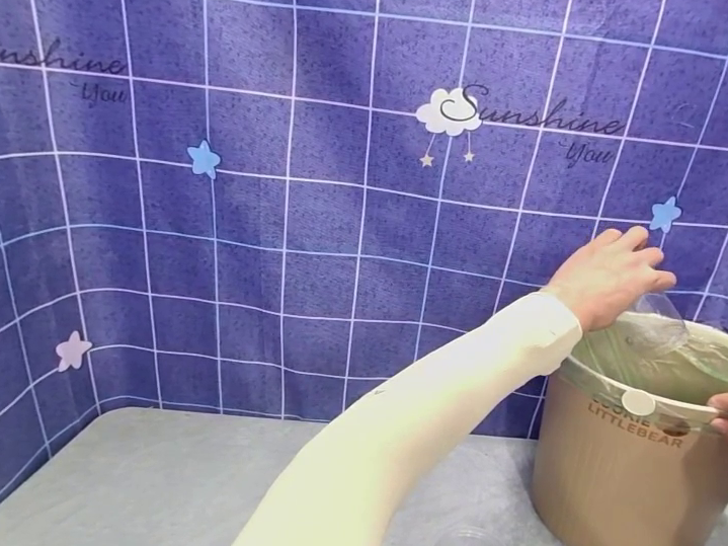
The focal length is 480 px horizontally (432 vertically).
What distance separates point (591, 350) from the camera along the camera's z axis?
635mm

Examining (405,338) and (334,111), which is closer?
(334,111)

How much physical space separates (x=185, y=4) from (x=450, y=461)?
2.498ft

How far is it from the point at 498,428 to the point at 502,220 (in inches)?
16.02

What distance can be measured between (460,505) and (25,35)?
2.768 feet

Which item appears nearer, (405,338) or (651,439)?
(651,439)

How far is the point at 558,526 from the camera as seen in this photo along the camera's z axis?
57.3cm

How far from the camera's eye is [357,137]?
2.060 feet

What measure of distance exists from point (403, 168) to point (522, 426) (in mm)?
501

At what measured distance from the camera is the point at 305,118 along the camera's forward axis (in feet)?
2.094

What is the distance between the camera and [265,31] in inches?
23.72

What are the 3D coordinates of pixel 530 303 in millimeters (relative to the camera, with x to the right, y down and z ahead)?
(147, 30, 412)

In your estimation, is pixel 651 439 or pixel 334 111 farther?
pixel 334 111

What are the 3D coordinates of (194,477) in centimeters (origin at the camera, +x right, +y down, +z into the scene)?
(-23.1, 31.2, 67.7)

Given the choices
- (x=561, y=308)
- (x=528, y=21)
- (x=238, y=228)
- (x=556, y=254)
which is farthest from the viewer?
(x=238, y=228)

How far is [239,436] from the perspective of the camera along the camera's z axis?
759mm

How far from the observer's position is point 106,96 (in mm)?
660

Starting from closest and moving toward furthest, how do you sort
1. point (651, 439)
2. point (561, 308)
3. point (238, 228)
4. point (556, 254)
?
point (561, 308) < point (651, 439) < point (556, 254) < point (238, 228)

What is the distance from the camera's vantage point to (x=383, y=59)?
22.29 inches

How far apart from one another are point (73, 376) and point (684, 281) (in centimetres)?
92.2

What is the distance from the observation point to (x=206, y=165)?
26.24 inches

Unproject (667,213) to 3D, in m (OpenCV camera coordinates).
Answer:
(0.402, -0.088, 0.610)

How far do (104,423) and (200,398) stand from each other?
0.483ft
